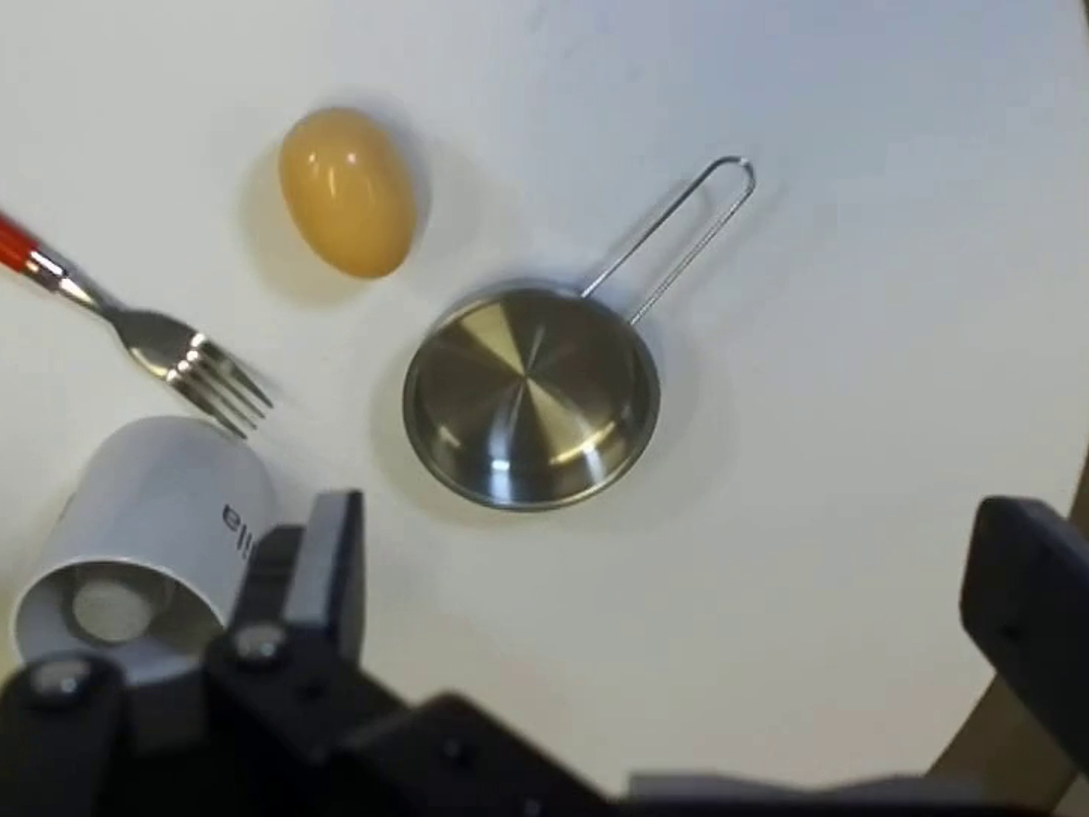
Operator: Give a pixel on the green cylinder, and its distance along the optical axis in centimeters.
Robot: I don't see the green cylinder anywhere in the frame.
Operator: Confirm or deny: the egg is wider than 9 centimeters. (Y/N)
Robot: N
